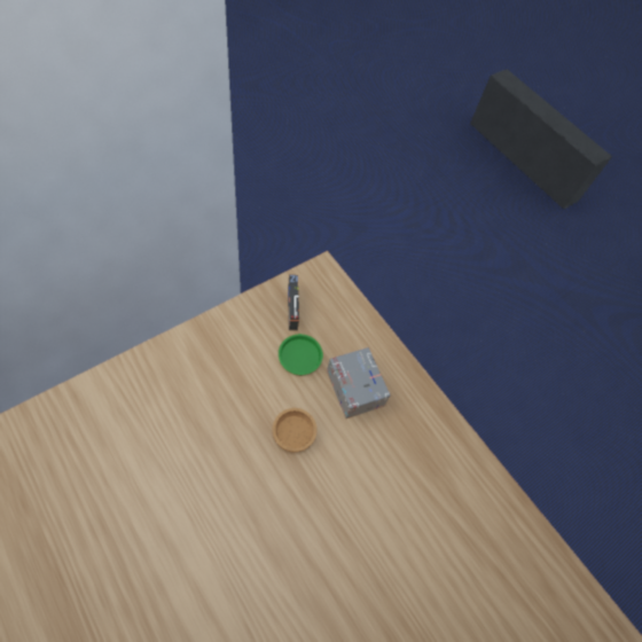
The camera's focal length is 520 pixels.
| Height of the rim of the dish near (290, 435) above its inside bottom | 1.4 cm |
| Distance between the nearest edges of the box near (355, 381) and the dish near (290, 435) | 4.8 cm |
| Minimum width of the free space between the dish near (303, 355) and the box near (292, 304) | 1.1 cm |
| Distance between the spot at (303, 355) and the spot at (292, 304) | 8.3 cm |
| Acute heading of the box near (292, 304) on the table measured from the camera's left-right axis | 87° |
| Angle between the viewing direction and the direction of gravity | 30° |
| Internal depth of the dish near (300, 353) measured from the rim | 0.8 cm |
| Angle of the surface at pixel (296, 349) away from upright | 90° |
